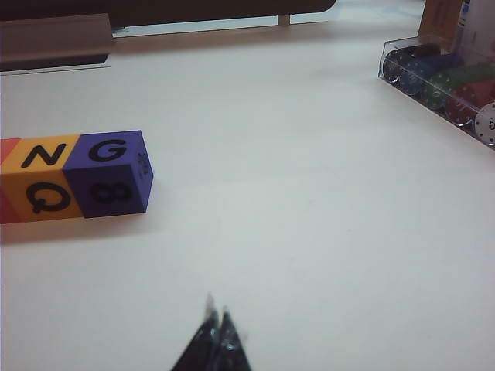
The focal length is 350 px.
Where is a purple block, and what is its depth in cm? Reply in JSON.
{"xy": [107, 169], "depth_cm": 26.7}
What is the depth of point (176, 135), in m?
0.392
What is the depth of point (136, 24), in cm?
65.0
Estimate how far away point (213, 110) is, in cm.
43.6
